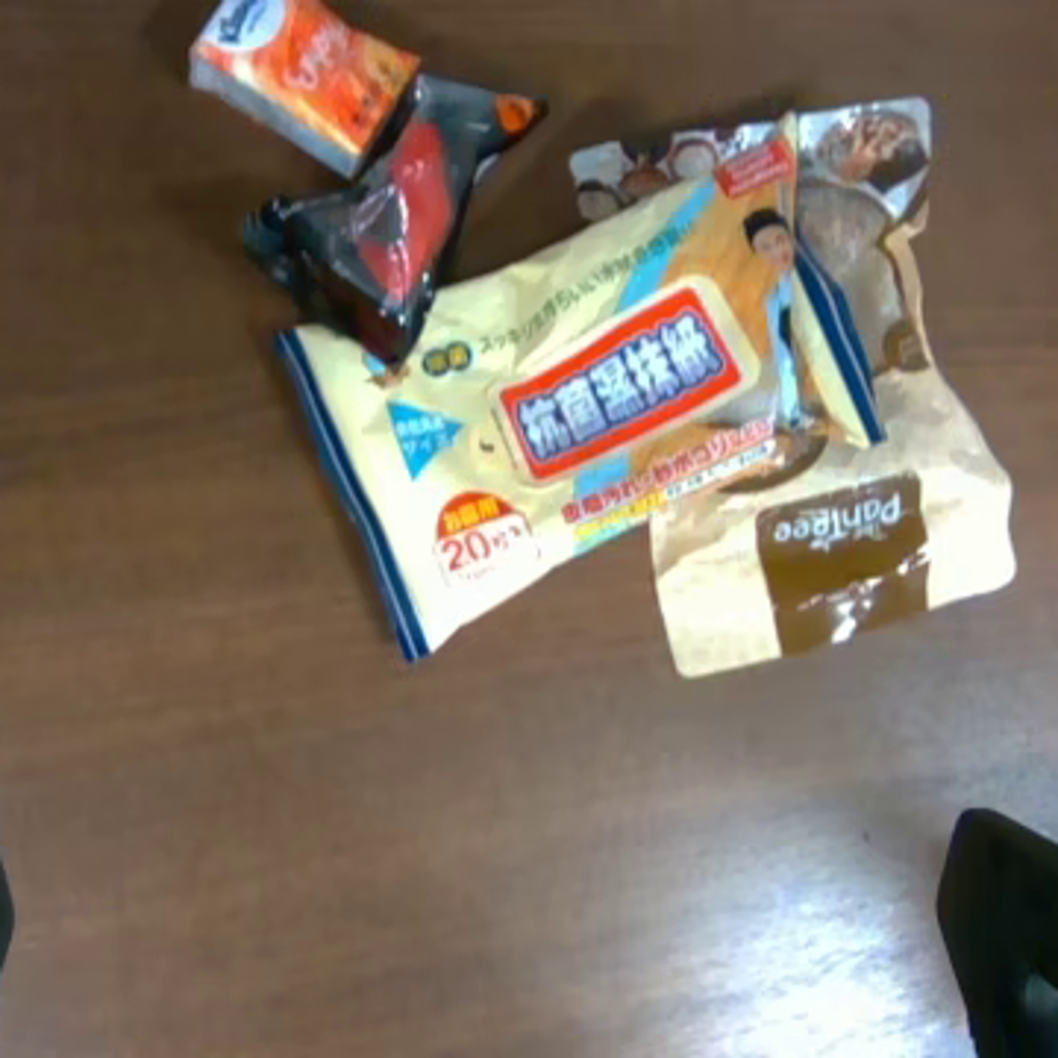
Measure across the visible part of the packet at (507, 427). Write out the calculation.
Real span ≈ 17.0 cm
Opposite edges: (343, 498), (767, 316)
Span in the image = √((767 − 343)² + (498 − 316)²) = 461 px
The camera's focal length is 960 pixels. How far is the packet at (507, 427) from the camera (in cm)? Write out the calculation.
Distance = focal length × real span / span in the image = 960 × 17.0 / 461 = 35.4 cm
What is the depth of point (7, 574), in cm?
35.4
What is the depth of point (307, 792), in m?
0.37
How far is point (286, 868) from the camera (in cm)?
36.7
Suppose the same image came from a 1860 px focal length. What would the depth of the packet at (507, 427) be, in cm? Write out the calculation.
Distance = focal length × real span / span in the image = 1860 × 17.0 / 461 = 68.6 cm
